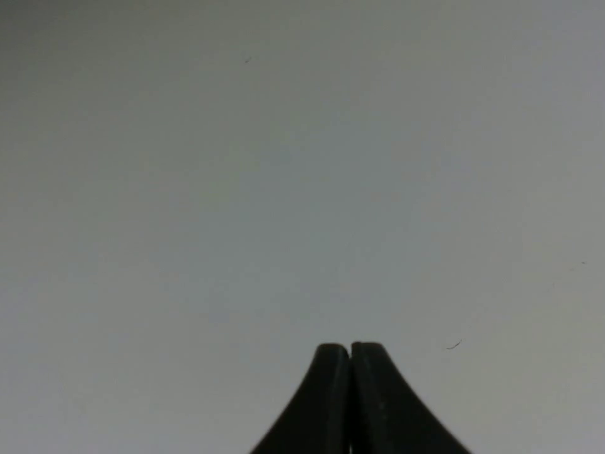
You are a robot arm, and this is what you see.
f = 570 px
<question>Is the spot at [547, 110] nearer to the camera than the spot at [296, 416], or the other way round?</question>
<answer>the spot at [296, 416]</answer>
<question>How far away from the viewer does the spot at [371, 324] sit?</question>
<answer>about 35.4 cm</answer>
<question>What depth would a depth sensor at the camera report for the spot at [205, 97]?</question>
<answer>about 38.4 cm</answer>
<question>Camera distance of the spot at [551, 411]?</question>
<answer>about 33.7 cm</answer>
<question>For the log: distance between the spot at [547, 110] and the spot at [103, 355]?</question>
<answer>about 32.4 cm</answer>
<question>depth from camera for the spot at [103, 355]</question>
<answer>about 37.5 cm</answer>
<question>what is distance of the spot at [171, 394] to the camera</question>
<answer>about 36.5 cm</answer>
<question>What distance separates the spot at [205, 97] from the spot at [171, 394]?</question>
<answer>about 19.3 cm</answer>
